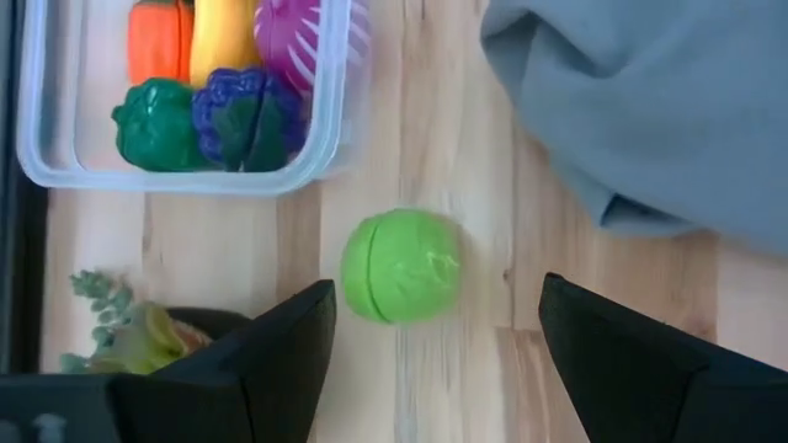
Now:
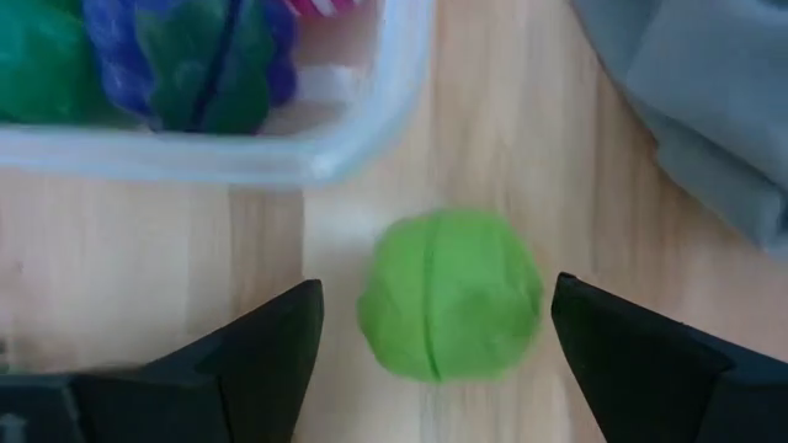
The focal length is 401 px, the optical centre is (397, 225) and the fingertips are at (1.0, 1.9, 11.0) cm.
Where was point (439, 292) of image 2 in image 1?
[375, 264]
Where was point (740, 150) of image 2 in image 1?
[574, 162]
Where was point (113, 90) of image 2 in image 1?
[204, 149]
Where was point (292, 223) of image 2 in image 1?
[313, 224]
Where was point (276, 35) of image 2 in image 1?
[286, 110]
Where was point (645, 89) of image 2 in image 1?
[526, 122]
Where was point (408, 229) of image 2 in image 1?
[366, 223]
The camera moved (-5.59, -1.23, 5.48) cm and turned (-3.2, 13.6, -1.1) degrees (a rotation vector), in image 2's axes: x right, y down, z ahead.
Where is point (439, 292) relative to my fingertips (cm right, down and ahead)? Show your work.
Match in image 1: (375, 264)
Lens distortion: small
Without the rotation = (375, 264) rotated by (3.2, -13.6, 1.1) degrees = (276, 241)
Disparity in x = 276 − 439 = -163 px
Pixels from centre = 276 − 397 = -121 px
Depth = (focal length × move right − pixels from centre × move ahead) / disparity = (401 × (-5.59) − (-121) × 5.48) / (-163) = (-2241.59 − (-663.08)) / (-163) = -1578.51 / (-163) = 9.7 cm
Right of the camera = (x − centre x) × depth / focal length = (439 − 397) × 9.7 / 401 = 1.0 cm
Down from the camera = (y − centre y) × depth / focal length = (292 − 225) × 9.7 / 401 = 1.6 cm
Offset = (right, down, depth) − fingertips = (1.0, 1.6, 9.7) − (1.0, 1.9, 11.0) = (0.0, -0.3, -1.3) cm
Between the fingers? yes
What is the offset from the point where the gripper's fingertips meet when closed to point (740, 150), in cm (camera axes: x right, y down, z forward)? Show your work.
Match in image 1: (574, 162)
Lens distortion: small
Without the rotation = (574, 162) rotated by (3.2, -13.6, 1.1) degrees = (472, 146)
Disparity in x = 472 − 740 = -268 px
Pixels from centre = 472 − 397 = 75 px
Depth = (focal length × move right − pixels from centre × move ahead) / disparity = (401 × (-5.59) − 75 × 5.48) / (-268) = (-2241.59 − 411) / (-268) = -2652.59 / (-268) = 9.9 cm
Right of the camera = (x − centre x) × depth / focal length = (740 − 397) × 9.9 / 401 = 8.5 cm
Down from the camera = (y − centre y) × depth / focal length = (150 − 225) × 9.9 / 401 = -1.9 cm
Offset = (right, down, depth) − fingertips = (8.5, -1.9, 9.9) − (1.0, 1.9, 11.0) = (7.5, -3.8, -1.1) cm
Between the fingers? no
